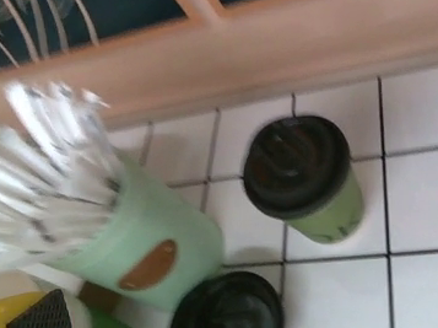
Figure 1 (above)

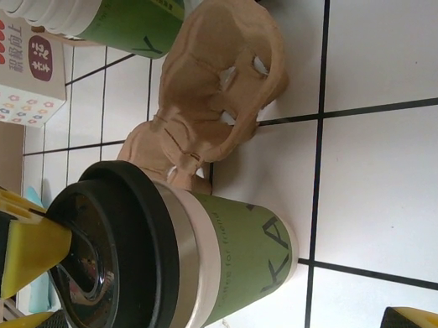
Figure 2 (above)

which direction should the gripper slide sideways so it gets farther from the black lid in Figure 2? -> right
